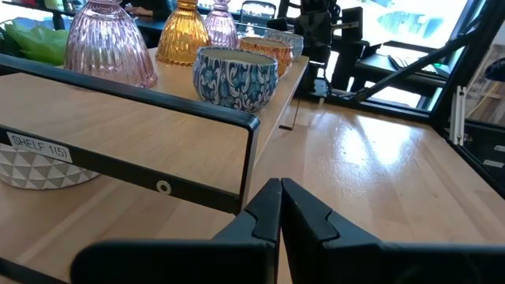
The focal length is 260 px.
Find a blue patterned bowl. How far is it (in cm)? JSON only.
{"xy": [233, 72], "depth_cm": 15.8}
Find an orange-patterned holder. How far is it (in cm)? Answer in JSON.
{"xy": [267, 46], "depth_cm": 25.4}
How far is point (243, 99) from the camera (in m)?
0.165
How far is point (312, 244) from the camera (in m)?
0.062
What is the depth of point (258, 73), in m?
0.161
